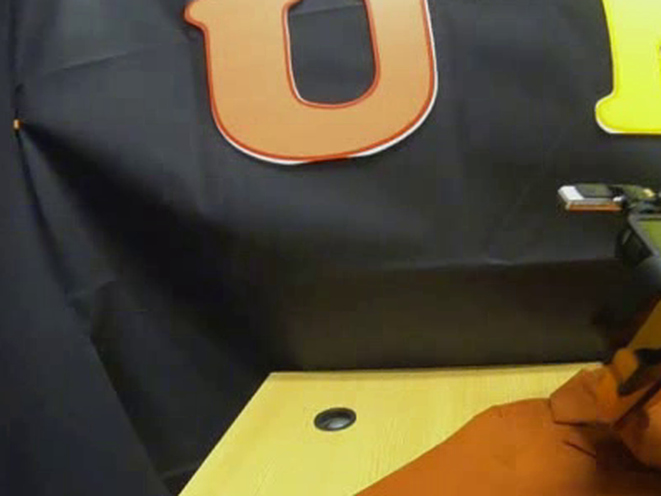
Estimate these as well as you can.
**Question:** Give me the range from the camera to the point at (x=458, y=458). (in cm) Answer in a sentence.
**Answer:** The point at (x=458, y=458) is at a depth of 48.2 cm.

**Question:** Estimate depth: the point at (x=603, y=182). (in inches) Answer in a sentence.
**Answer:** Measured from the camera, the point at (x=603, y=182) is 21.4 in away.

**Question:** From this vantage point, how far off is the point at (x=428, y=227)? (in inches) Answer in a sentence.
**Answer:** From where the picture was taken, the point at (x=428, y=227) is about 24.0 in away.

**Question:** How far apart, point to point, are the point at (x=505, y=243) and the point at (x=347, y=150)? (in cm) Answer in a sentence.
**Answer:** The point at (x=505, y=243) and the point at (x=347, y=150) are 21.8 cm apart.

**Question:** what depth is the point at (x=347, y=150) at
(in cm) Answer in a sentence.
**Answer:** Seen from the camera, the point at (x=347, y=150) lies at a depth of 60.7 cm.

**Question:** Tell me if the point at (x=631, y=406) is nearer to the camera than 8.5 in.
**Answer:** no

